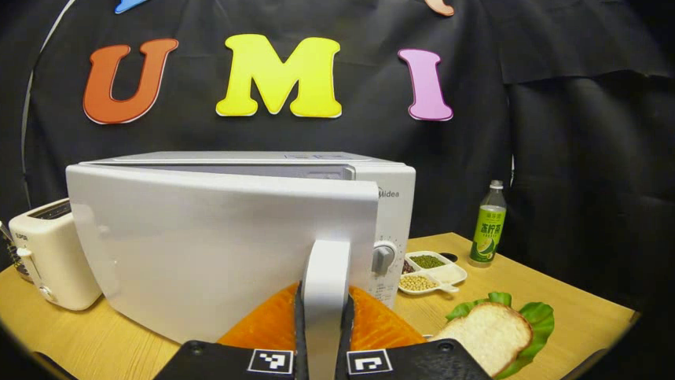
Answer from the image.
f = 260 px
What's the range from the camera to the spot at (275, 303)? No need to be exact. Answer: Maybe 10 cm.
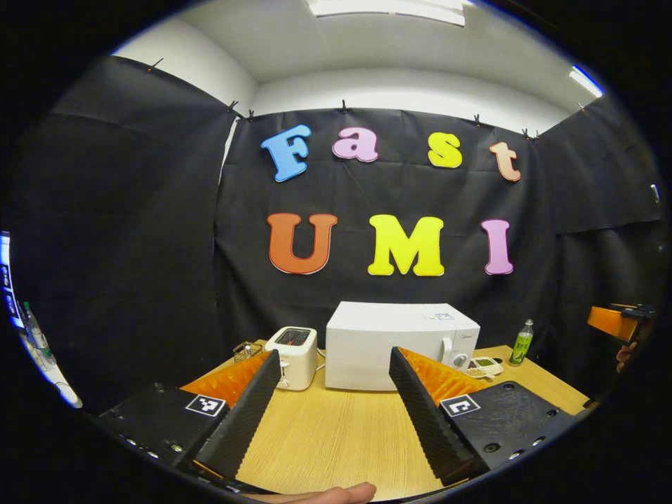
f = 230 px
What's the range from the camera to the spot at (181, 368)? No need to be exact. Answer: Maybe 65 cm.
